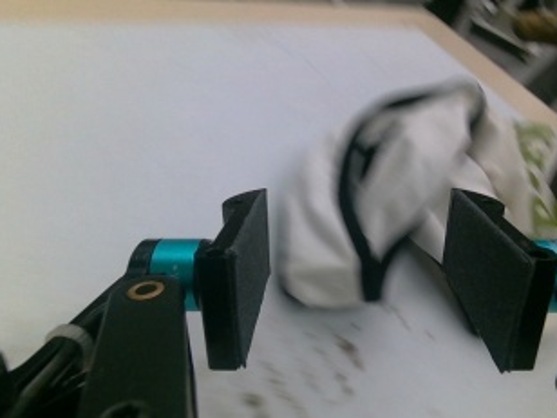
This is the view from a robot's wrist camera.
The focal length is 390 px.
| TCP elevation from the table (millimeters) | 71 |
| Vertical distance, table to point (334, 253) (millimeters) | 18 |
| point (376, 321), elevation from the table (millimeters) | 0 |
